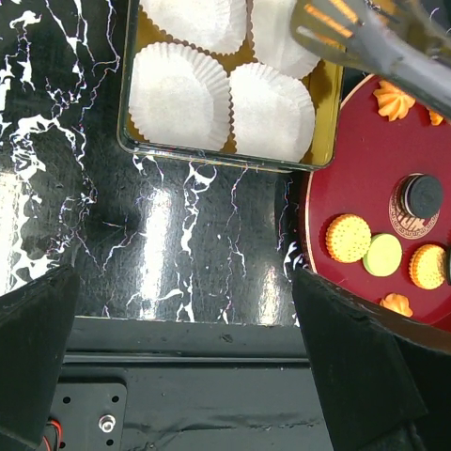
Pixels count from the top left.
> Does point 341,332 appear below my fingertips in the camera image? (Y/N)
Y
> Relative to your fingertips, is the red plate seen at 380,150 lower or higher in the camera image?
higher
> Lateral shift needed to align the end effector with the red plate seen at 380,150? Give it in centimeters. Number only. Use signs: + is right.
19.2
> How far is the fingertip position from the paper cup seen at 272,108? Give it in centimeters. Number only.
23.0
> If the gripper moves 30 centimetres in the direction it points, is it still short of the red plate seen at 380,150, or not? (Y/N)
N
